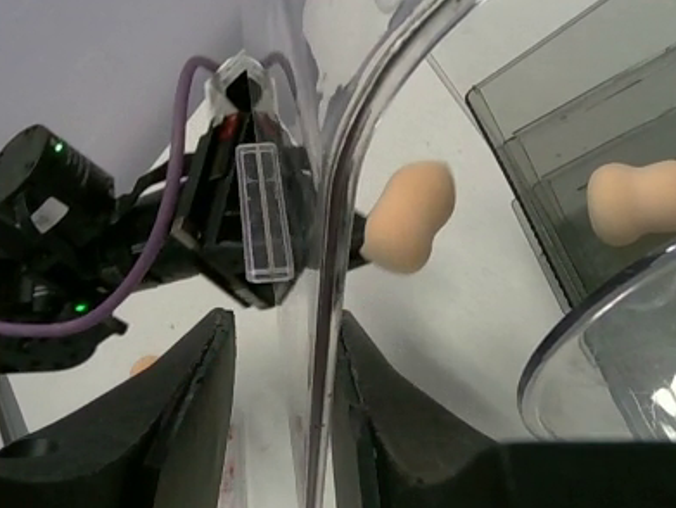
Q: Judging from the image, how far is the spot at pixel (47, 308) from the spot at pixel (431, 83)? Measure in cm. Number only.
A: 41.1
Q: Range to the spot at pixel (242, 410)? Measure in cm. Number only.
A: 58.7
Q: Which is the far one, the spot at pixel (87, 71) or the spot at pixel (42, 448)?
A: spot at pixel (87, 71)
